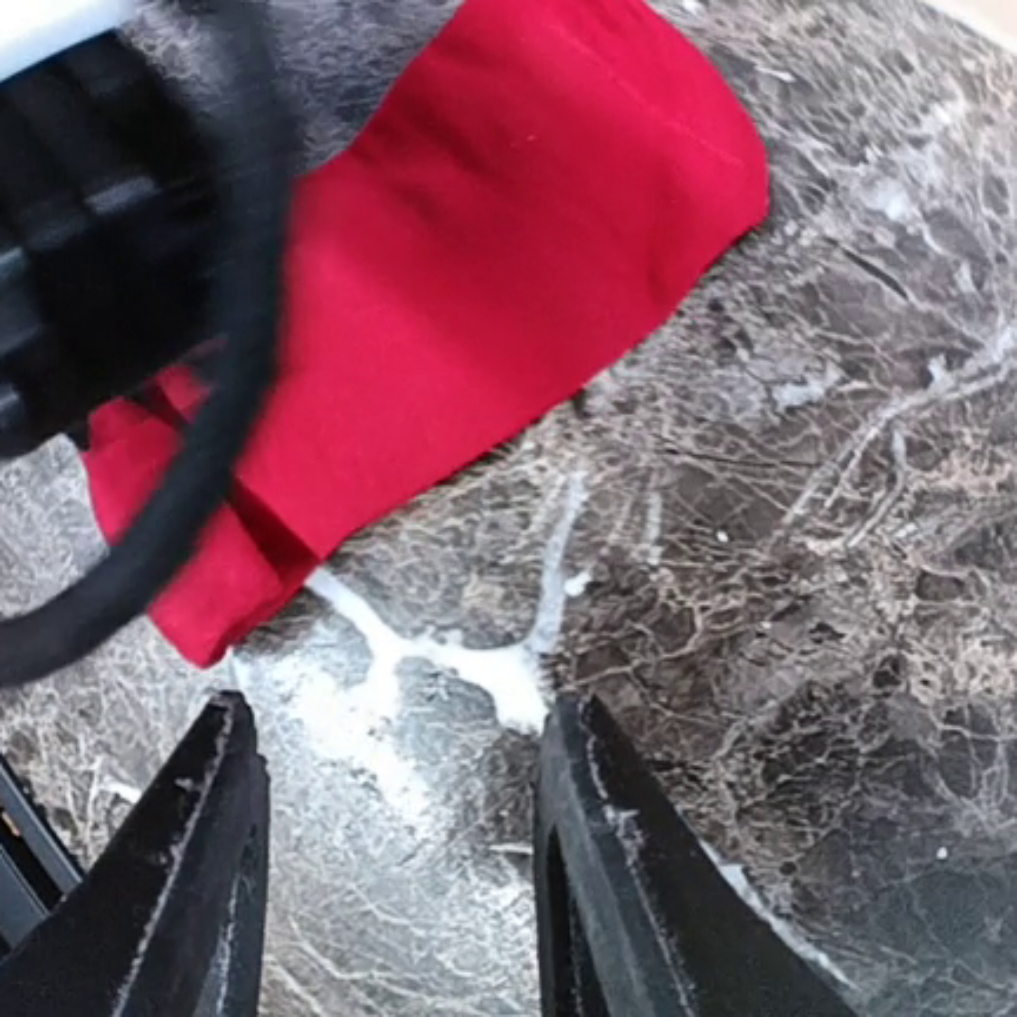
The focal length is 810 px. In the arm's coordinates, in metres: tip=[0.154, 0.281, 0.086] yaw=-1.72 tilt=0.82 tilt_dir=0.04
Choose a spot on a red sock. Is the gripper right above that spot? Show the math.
Red sock: at (561, 163)
Where the gripper would land: (483, 680)
Gap right in the image ≈ 0.020 m
Gap up in the image ≈ 0.108 m
Image right, in the arm's axes = (cos(yaw), sin(yaw)) = (cos(-1.72), sin(-1.72)) = (-0.149, -0.989)
Image up, in the arm's axes = (-sin(yaw), cos(yaw)) = (0.989, -0.149)
Move = gap right · image right + gap up · image up = 0.020 · (-0.149, -0.989) + 0.108 · (0.989, -0.149) = (0.104, -0.036) m
New position = tip + move = (0.154, 0.281) + (0.104, -0.036) = (0.258, 0.245) m
Length of the move = √(0.104² + (-0.036)²) = 0.110 m
Lined up (within 0.02 m)? 0.110 ≥ 0.02, so no
